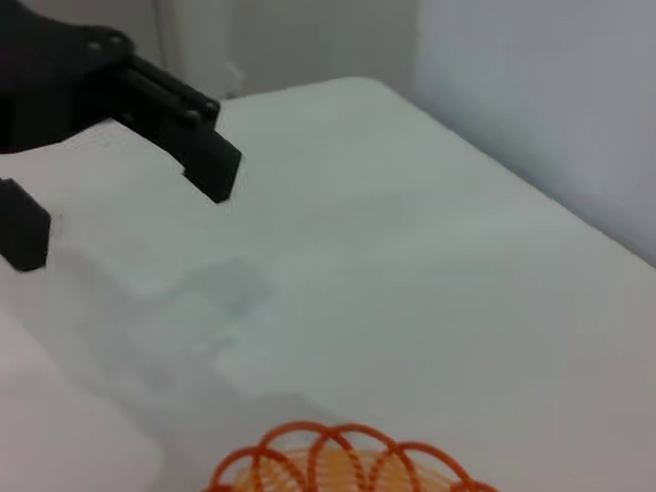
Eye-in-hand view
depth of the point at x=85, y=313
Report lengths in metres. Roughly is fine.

Around 0.49 metres.

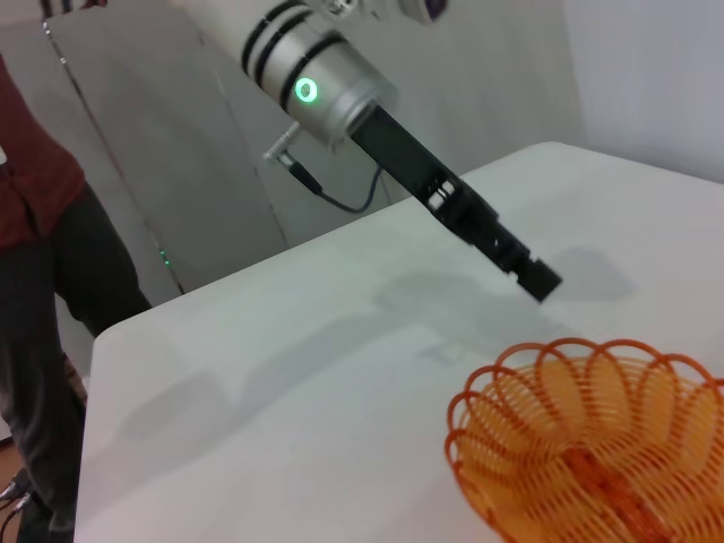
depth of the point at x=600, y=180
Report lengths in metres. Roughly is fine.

Around 0.74 metres.

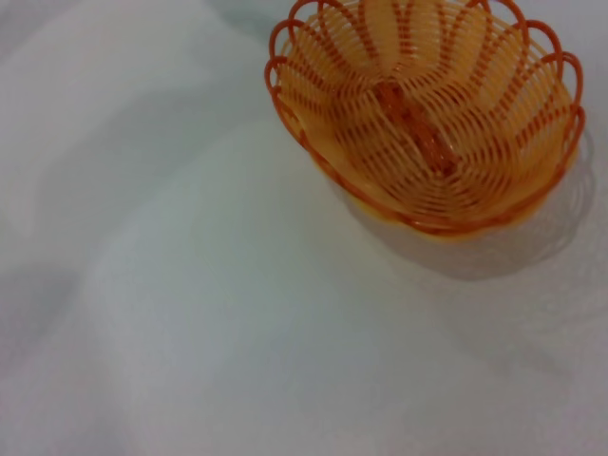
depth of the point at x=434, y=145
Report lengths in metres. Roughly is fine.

Around 0.31 metres.

